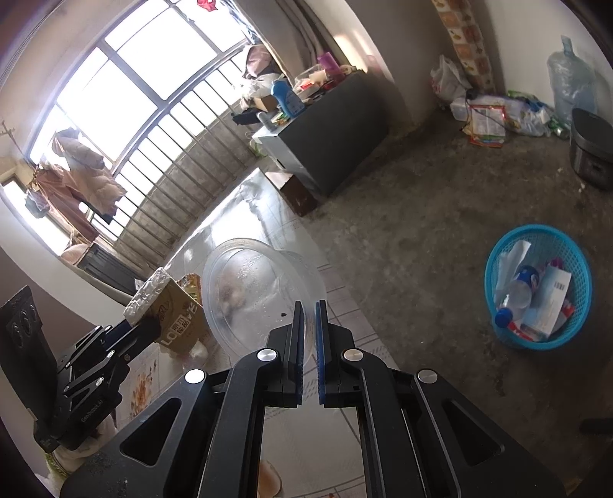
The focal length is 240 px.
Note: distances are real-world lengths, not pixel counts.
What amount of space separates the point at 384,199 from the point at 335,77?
0.66m

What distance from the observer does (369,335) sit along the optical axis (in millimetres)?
192

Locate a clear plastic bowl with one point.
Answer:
[260, 290]

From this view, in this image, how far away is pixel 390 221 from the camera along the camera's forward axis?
845mm

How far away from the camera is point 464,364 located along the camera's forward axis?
1.483 ft

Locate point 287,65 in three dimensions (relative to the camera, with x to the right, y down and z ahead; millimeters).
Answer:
(-159, -1049, 1001)

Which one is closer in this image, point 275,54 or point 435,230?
point 435,230

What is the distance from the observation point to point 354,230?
0.93 m

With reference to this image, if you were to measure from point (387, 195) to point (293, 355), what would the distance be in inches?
37.02

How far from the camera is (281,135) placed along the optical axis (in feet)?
2.90

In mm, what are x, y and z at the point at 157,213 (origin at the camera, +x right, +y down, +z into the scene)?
(-1676, -408, 2032)

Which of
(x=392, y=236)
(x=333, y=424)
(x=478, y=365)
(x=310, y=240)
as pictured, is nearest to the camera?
(x=333, y=424)

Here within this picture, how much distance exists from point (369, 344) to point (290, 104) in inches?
38.93

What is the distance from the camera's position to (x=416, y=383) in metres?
0.06

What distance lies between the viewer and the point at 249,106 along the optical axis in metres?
1.48

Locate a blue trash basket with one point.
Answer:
(536, 287)

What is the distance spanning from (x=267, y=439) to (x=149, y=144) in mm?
2456

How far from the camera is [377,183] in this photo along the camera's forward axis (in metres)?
1.00

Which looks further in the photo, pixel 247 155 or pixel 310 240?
pixel 247 155
